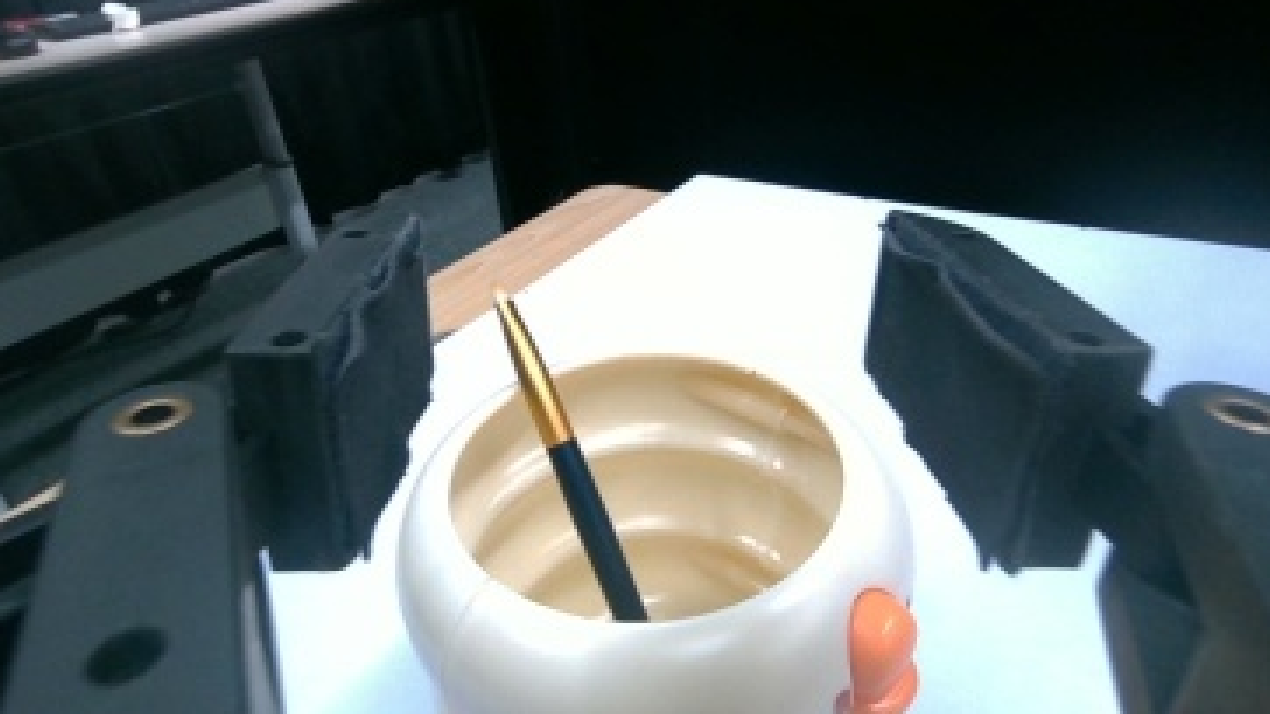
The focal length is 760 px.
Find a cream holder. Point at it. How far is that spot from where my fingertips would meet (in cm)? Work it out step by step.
Where the fingertips would meet: pixel (669, 311), depth ≈ 11.2 cm
Cream holder: pixel (746, 491), depth ≈ 19.5 cm
Forward = object depth - fingertip depth = 19.5 - 11.2 = 8.3 cm
Right of the fingertips ≈ 2.7 cm
Down from the fingertips ≈ 4.8 cm
Straight-line distance = √(forward² + right² + down²) = √(8.3² + 2.7² + 4.8²) = 10.0 cm
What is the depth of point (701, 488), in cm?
20.1
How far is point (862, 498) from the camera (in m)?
0.141
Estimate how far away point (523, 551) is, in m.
0.191
